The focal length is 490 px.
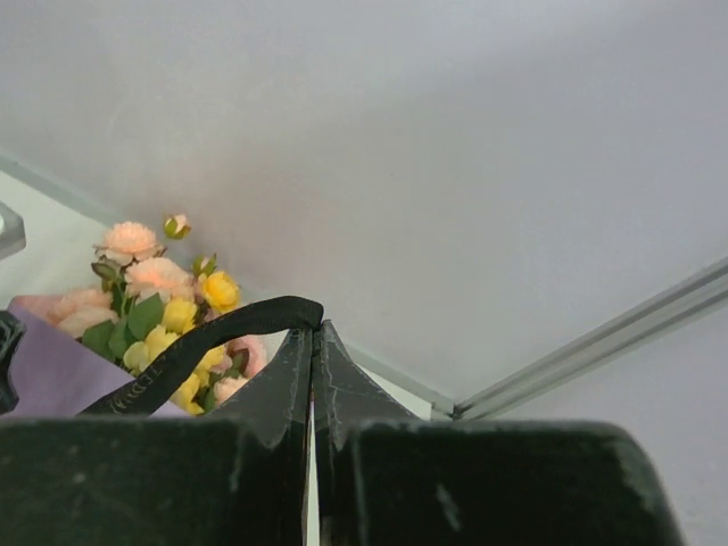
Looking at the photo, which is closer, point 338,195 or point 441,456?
point 441,456

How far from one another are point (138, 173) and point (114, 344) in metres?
0.233

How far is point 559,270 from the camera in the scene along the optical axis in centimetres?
57.6

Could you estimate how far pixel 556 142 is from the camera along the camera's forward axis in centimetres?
47.6

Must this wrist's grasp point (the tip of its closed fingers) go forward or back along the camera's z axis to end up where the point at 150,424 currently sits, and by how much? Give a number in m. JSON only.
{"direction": "back", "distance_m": 0.116}

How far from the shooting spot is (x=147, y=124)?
1.745 ft

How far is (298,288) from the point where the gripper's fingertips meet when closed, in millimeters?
524

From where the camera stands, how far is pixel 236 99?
49.6 centimetres

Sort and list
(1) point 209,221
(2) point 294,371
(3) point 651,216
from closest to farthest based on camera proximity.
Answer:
1. (2) point 294,371
2. (3) point 651,216
3. (1) point 209,221

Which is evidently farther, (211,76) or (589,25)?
(211,76)

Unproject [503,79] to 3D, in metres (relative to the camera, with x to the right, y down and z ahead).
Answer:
(0.121, -0.171, 0.445)

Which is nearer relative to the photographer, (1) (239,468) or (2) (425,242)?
(1) (239,468)

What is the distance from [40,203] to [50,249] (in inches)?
2.92

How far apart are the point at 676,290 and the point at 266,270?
476mm

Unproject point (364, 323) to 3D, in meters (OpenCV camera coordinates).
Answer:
(-0.001, 0.071, 0.692)

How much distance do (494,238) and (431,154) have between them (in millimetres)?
124

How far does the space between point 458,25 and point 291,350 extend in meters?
0.393

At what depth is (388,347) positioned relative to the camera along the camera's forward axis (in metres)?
0.719

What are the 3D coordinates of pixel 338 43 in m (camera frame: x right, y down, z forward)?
(-0.024, -0.207, 0.444)

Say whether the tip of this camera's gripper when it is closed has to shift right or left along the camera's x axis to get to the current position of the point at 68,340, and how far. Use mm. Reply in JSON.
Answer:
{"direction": "left", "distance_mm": 251}

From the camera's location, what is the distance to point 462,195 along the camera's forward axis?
530 mm

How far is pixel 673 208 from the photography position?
0.504 m

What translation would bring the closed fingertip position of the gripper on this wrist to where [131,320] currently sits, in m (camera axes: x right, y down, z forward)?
(-0.212, 0.029, 0.313)

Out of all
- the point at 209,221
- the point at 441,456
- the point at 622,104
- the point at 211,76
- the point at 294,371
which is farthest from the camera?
the point at 209,221

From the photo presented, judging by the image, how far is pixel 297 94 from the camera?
0.482m

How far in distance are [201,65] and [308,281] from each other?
0.969ft

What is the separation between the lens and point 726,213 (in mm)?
500
